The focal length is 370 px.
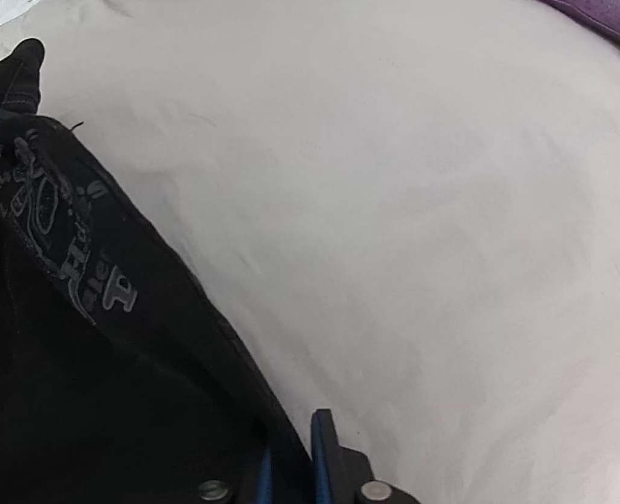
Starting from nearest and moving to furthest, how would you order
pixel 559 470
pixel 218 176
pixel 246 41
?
pixel 559 470
pixel 218 176
pixel 246 41

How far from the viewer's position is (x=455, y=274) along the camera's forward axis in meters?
0.177

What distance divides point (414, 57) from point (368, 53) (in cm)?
3.8

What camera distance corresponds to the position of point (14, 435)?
0.122m

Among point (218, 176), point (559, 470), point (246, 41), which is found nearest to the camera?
point (559, 470)

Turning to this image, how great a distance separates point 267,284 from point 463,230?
0.107 m

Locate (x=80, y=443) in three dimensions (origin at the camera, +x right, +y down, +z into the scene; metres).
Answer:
(-0.103, 0.081, 0.127)

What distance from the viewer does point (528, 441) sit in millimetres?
138

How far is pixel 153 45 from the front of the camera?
29.1 centimetres

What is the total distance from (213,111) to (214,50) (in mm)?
88

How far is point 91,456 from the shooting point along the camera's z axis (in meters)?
0.124

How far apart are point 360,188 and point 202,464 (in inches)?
6.19

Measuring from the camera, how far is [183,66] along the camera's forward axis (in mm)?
267

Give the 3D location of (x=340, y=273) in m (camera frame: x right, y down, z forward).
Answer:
(0.014, 0.010, 0.177)

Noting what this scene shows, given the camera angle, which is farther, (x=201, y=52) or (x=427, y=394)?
(x=201, y=52)

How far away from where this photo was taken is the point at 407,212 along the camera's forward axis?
0.194m

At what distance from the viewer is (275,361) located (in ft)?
0.519

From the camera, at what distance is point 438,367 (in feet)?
0.511

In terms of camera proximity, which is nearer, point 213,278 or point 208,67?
point 213,278

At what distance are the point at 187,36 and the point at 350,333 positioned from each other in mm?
304

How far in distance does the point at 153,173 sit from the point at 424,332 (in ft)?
0.582

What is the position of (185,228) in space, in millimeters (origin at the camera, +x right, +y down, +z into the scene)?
(-65, -14, 191)
